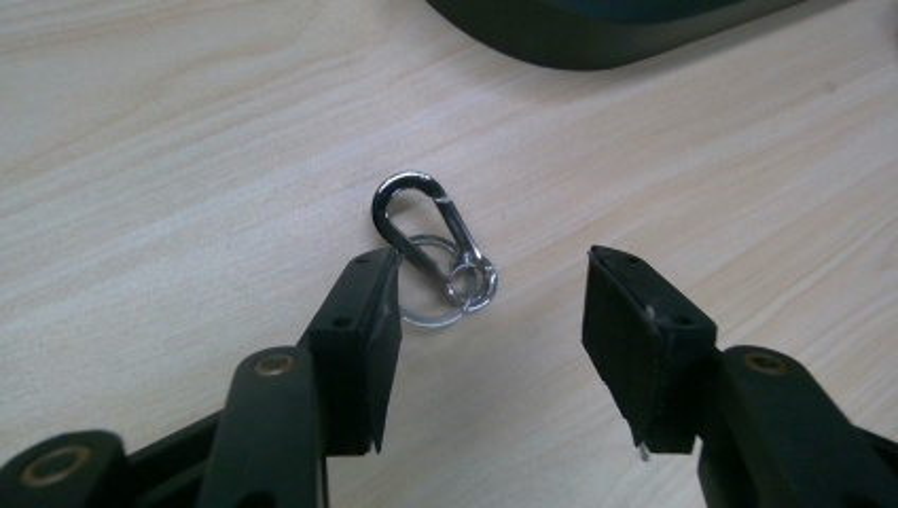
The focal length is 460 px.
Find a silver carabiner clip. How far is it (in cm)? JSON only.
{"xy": [473, 267], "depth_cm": 14.8}
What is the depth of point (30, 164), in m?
0.124
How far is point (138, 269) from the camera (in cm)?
12.7
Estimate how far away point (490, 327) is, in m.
0.151
